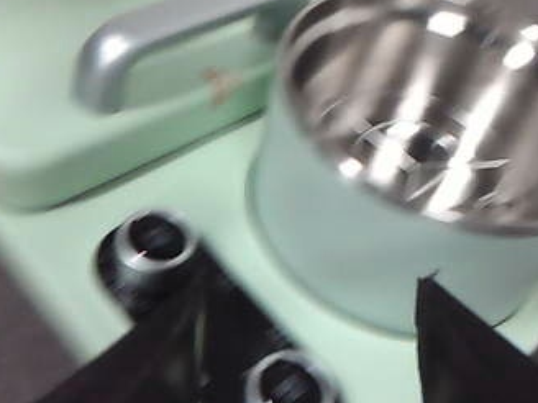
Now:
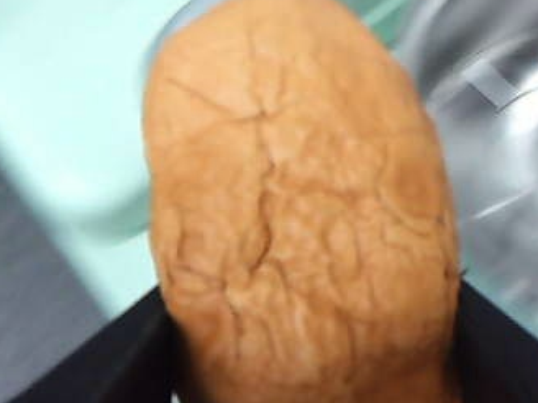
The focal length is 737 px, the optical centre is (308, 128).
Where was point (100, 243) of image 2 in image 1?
[19, 214]
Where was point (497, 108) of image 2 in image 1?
[347, 132]
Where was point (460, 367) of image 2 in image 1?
on the gripper
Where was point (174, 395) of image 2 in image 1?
on the gripper
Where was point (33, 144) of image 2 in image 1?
out of view
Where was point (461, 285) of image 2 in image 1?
on the gripper
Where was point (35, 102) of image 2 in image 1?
out of view
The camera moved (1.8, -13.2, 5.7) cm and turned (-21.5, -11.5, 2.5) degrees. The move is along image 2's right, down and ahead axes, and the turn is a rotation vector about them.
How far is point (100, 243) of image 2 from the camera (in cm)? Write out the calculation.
In image 1: (19, 214)
Lens distortion: small
Corrected for the turn = (19, 214) rotated by (21.5, 11.5, -2.5) degrees = (174, -56)
Parallax in y = -56 - 243 = -299 px
Pixels from centre = -56 - 128 = -184 px
Depth = (focal length · move down - pixels from centre · move ahead) / parallax = (737 · (-13.2) - (-184) · 5.7) / (-299) = (-9728.4 - (-1048.8)) / (-299) = -8679.6 / (-299) = 29.0 cm
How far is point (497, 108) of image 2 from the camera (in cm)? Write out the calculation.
In image 1: (347, 132)
Lens distortion: small
Corrected for the turn = (347, 132) rotated by (21.5, 11.5, -2.5) degrees = (503, -169)
Parallax in y = -169 - 108 = -277 px
Pixels from centre = -169 - 128 = -297 px
Depth = (focal length · move down - pixels from centre · move ahead) / parallax = (737 · (-13.2) - (-297) · 5.7) / (-277) = (-9728.4 - (-1692.9)) / (-277) = -8035.5 / (-277) = 29.0 cm
